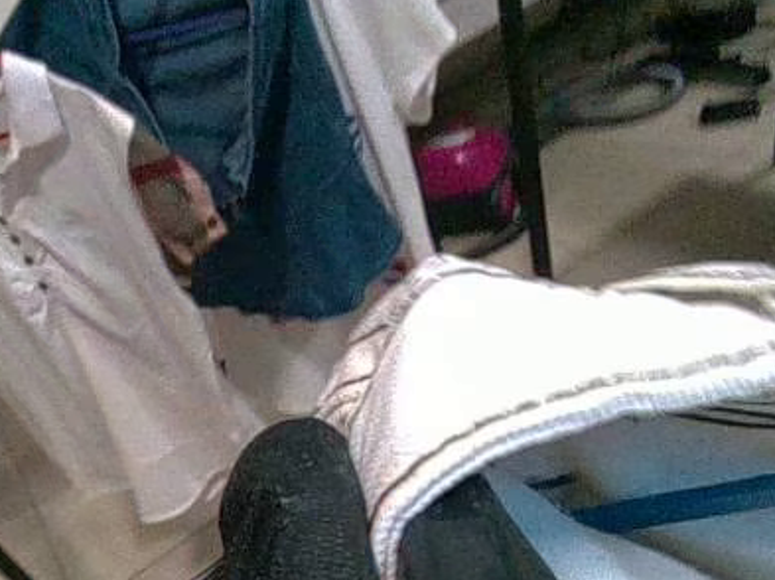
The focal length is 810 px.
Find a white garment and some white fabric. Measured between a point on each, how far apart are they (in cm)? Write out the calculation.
White garment: at (34, 237), depth ≈ 75.1 cm
White fabric: at (385, 30), depth ≈ 77.0 cm
Difference across the image ≈ 38.8 cm
Depth difference = 77.0 - 75.1 = 1.9 cm
Distance = sqrt(difference across the image^2 + depth difference^2) = sqrt(38.8^2 + 1.9^2) = 38.8 cm
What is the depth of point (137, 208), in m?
0.694
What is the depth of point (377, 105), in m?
0.801
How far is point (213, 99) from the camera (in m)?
0.786
